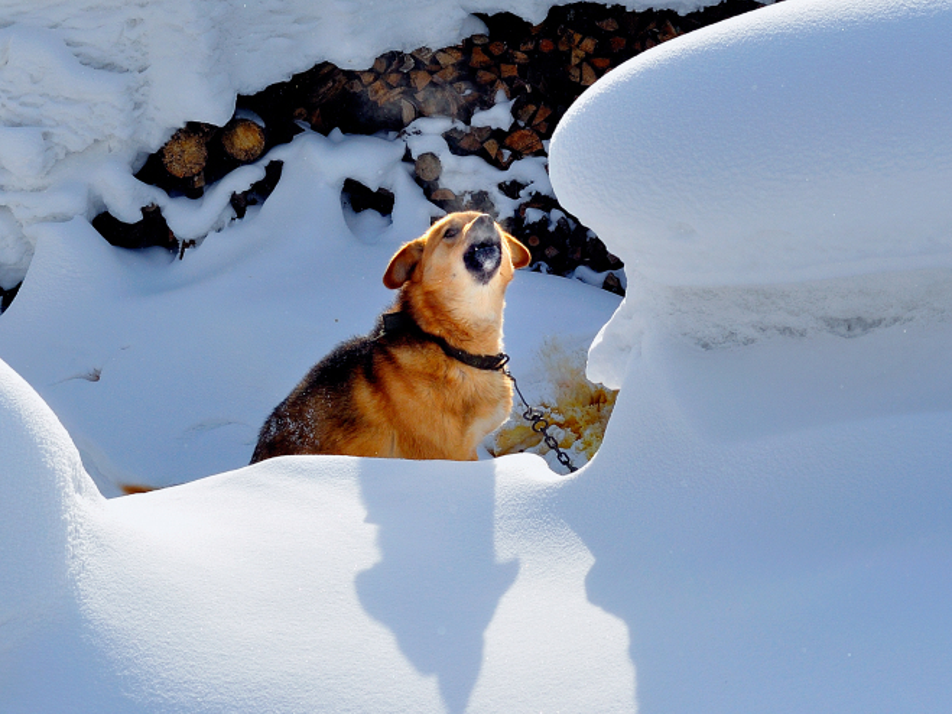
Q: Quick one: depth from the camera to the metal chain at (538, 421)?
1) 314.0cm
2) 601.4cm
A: 1) 314.0cm
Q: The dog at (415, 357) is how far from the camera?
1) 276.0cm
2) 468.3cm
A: 1) 276.0cm
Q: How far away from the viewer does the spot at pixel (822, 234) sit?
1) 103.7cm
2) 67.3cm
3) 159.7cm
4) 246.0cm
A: 3) 159.7cm
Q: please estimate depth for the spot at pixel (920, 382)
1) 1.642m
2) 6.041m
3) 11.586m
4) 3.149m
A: 1) 1.642m
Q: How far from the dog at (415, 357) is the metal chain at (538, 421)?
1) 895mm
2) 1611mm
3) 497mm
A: 3) 497mm
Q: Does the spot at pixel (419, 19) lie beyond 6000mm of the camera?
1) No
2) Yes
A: 1) No
